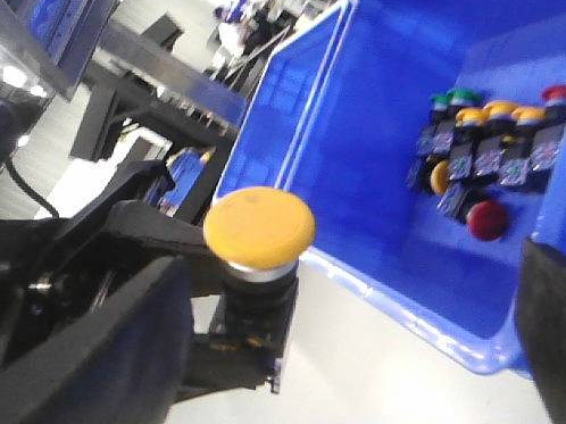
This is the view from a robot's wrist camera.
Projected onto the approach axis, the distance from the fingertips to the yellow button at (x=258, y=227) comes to 7.2cm.
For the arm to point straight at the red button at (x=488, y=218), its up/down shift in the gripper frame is 17.8cm down.
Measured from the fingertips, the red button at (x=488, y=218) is 41.9cm away.
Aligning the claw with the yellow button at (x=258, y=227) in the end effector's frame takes 3.2cm to the left and 2.6cm down.
